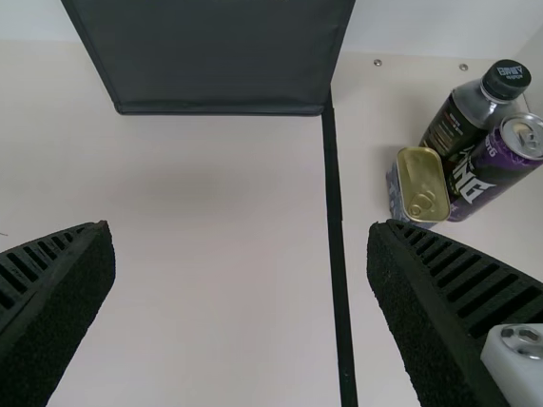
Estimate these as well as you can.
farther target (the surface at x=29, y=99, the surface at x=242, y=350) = the surface at x=29, y=99
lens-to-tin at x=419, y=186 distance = 44.7 cm
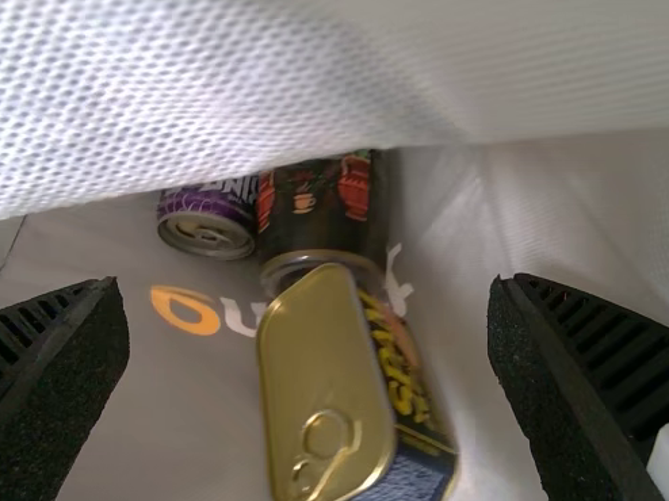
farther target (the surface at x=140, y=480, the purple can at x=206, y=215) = the purple can at x=206, y=215
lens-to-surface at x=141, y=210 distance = 34.2 cm
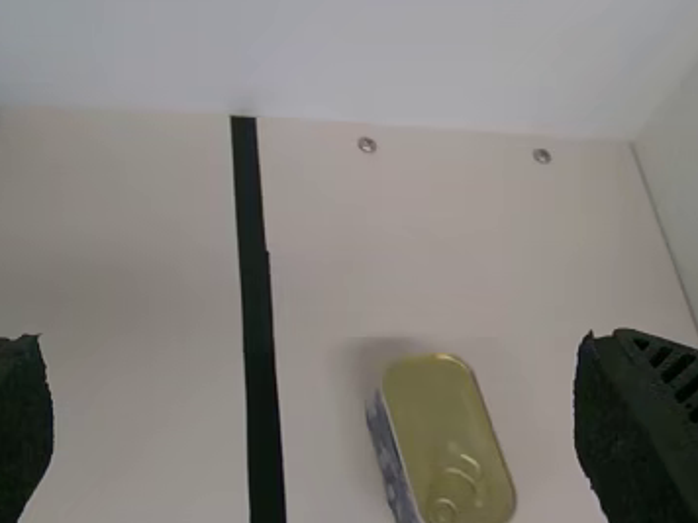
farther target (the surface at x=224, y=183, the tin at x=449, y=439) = the surface at x=224, y=183
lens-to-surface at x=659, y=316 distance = 53.9 cm
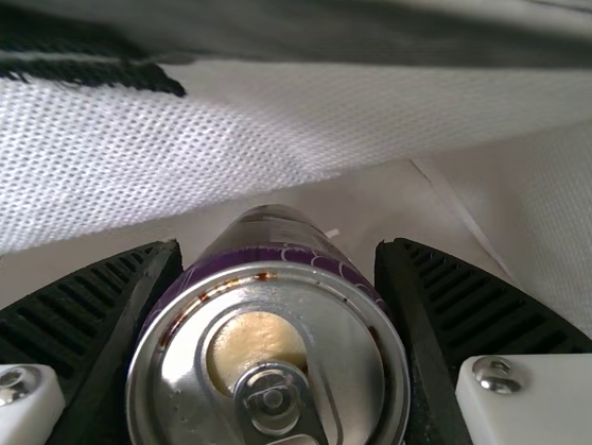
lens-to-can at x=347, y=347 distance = 8.0 cm
